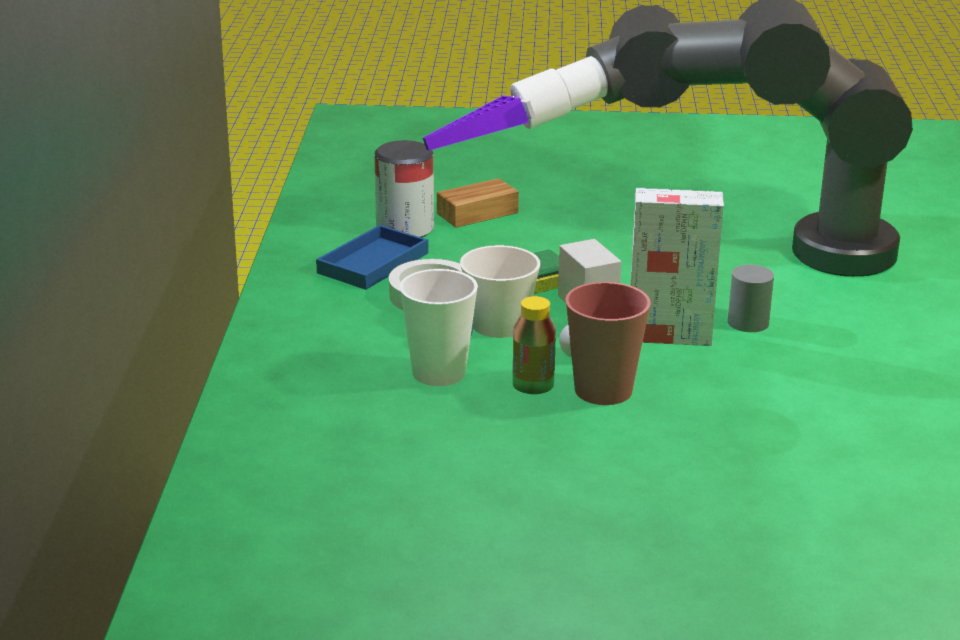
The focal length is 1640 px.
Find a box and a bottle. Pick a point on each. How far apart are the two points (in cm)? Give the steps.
Box: pixel (677, 262), depth ≈ 179.5 cm
Bottle: pixel (534, 347), depth ≈ 171.5 cm
Gap in the image plane ≈ 18.3 cm
Depth gap = 179.5 - 171.5 = 8.0 cm
Distance = sqrt(gap in the image plane^2 + depth gap^2) = sqrt(18.3^2 + 8.0^2) = 20.0 cm
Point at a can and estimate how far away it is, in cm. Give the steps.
Location: (404, 187)
Edge pixels: (404, 140), (404, 231)
Apparent span = 231 - 140 = 91 px
True span ≈ 11.5 cm
Distance from the camera = focal length * true span / apparent span = 1640 * 11.5 / 91 = 207.3 cm
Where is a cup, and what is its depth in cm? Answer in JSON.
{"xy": [500, 286], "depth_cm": 180.9}
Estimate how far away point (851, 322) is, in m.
1.893
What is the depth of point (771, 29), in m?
1.864
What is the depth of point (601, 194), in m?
2.215
